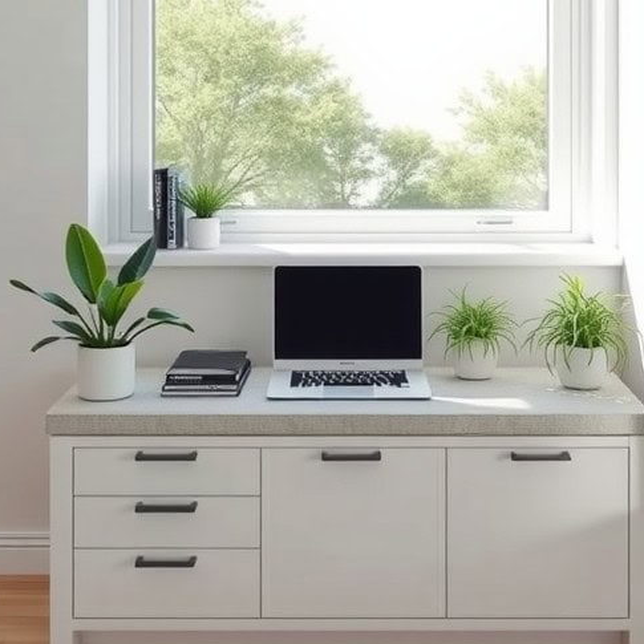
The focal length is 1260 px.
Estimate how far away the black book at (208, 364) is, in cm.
306.4
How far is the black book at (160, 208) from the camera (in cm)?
337.5
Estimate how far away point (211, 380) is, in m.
2.975
